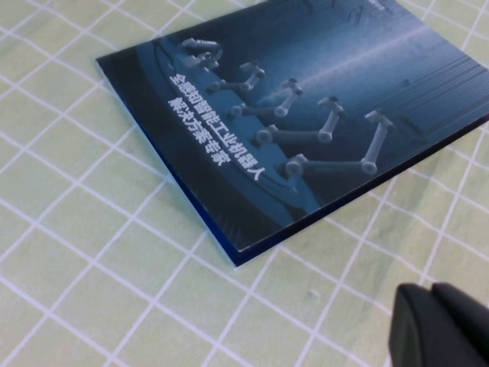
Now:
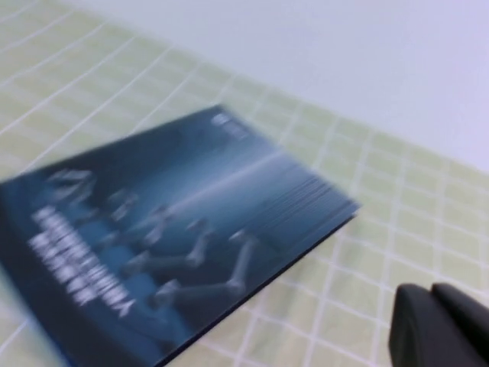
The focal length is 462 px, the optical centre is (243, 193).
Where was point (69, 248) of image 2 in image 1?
[204, 113]
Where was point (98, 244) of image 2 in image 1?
[230, 112]
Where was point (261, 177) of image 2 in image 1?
[400, 55]
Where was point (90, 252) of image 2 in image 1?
[223, 119]
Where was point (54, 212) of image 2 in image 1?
[189, 77]
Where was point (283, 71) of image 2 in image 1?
out of view
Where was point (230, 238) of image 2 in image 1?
[366, 117]
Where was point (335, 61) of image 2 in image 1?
out of view
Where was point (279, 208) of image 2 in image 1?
[418, 90]
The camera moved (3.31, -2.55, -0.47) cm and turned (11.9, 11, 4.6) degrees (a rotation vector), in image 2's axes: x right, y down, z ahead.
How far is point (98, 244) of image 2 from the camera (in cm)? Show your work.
Match in image 1: (230, 112)
Lens distortion: small
Corrected for the turn = (230, 112) rotated by (-11.9, -11, -4.6) degrees = (138, 213)
Shift in x = 138 - 98 = 40 px
Pixels from centre = 138 - 243 = -105 px
Depth = (focal length × move right - pixels from centre × move ahead) / shift = (462 × 3.31 - (-105) × (-0.47)) / 40 = (1529.22 - 49.35) / 40 = 1479.87 / 40 = 37.0 cm
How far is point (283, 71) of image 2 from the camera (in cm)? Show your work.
Match in image 1: out of view, so can't triangulate
Depth ≈ 60.8 cm
